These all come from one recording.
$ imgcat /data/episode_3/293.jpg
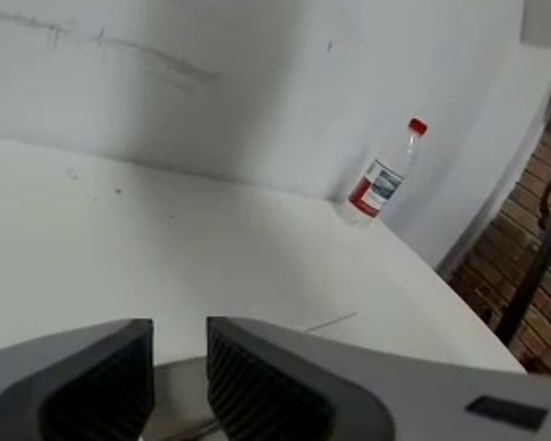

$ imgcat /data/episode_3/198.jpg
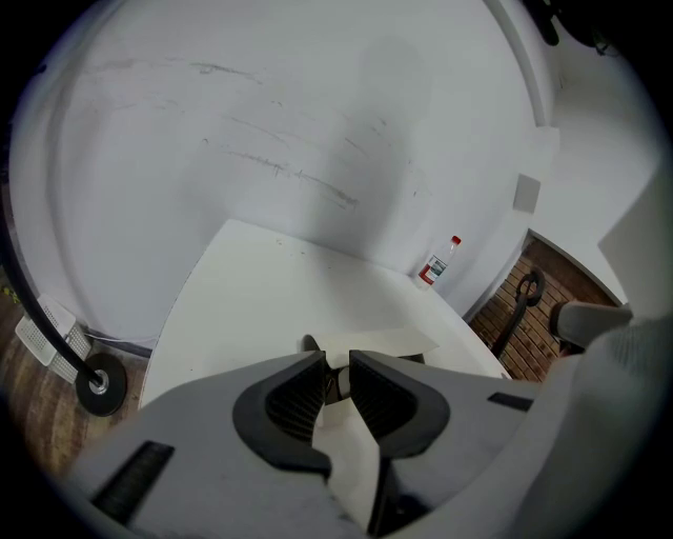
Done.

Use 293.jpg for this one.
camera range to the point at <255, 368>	85 millimeters
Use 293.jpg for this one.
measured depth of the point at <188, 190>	384 millimeters
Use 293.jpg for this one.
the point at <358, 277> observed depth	459 millimeters
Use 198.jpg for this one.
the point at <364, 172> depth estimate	356 millimeters
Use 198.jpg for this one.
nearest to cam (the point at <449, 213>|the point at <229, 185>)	the point at <229, 185>
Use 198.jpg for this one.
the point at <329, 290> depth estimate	281 millimeters
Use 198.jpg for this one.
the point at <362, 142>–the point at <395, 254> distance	372 millimeters
